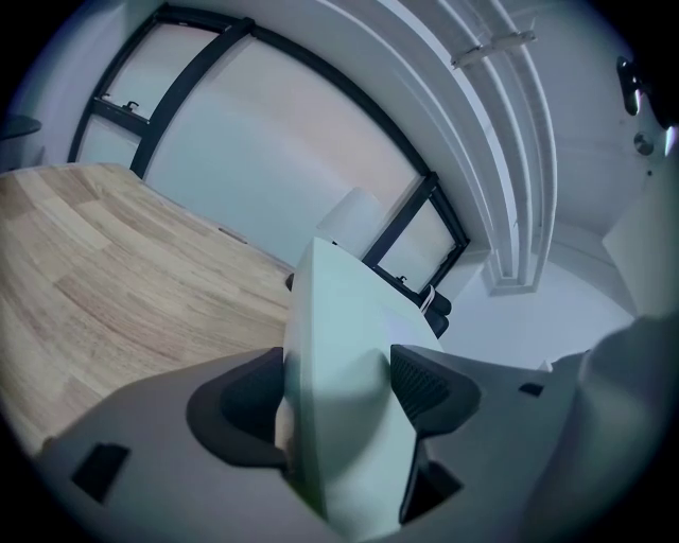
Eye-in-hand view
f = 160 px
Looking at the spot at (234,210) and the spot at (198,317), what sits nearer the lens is the spot at (198,317).
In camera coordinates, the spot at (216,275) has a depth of 31.4 cm.
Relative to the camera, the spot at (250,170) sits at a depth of 71.7 cm.
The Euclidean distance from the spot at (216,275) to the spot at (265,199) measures 65.8 cm.
